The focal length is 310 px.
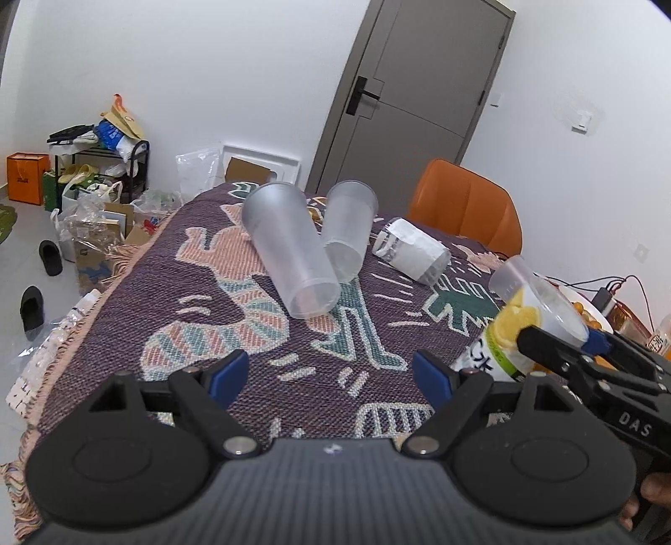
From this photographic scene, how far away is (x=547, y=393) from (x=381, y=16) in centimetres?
189.6

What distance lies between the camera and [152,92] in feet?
4.336

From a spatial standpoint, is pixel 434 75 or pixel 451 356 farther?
pixel 434 75

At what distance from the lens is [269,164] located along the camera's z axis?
1671 mm

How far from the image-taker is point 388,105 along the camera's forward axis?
61.29 inches

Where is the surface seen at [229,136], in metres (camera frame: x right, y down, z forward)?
(-0.580, -0.813, 1.564)

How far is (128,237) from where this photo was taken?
1.091m

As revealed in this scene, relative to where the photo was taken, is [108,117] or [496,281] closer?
[496,281]

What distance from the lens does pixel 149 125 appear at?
142.7cm

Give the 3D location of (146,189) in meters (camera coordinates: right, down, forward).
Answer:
(-1.149, -0.560, 1.624)

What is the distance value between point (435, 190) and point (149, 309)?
84.0 cm

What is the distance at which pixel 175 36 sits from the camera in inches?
45.57

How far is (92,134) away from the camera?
122.3 cm

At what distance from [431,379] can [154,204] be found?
1682 millimetres

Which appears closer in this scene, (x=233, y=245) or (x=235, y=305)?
(x=235, y=305)

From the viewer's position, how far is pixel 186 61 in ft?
4.151

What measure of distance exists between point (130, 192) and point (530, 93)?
2.240 meters

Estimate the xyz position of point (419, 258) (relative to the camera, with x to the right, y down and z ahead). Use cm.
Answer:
(12.0, -2.9, 42.1)

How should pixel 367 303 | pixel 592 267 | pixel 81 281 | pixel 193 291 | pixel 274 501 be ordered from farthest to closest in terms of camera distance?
1. pixel 81 281
2. pixel 592 267
3. pixel 367 303
4. pixel 193 291
5. pixel 274 501

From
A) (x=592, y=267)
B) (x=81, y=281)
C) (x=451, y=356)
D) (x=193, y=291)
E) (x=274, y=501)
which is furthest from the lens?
(x=81, y=281)

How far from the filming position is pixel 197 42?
3.981ft

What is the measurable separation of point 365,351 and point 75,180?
67.92 inches

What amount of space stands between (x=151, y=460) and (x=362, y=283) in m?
0.355
